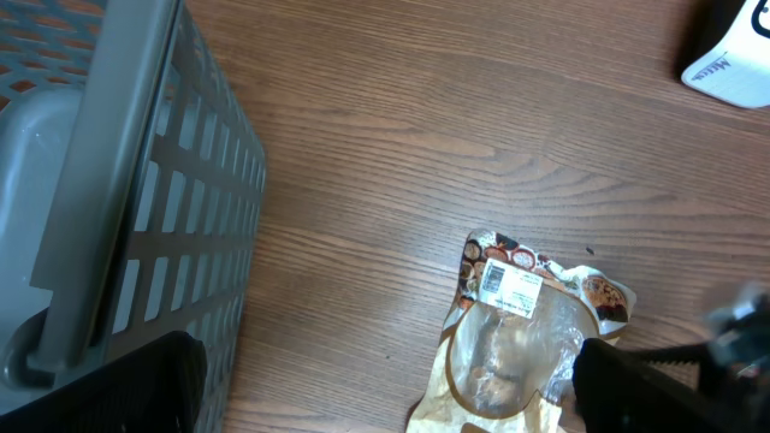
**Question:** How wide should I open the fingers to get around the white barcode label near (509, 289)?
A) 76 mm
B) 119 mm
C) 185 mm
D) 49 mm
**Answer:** D)

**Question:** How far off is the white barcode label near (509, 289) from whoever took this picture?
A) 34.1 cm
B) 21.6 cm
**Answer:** A)

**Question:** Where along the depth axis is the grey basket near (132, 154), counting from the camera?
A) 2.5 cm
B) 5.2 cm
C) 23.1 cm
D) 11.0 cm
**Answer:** D)

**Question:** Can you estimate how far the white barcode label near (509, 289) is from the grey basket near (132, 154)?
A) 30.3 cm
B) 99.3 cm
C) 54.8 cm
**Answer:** A)

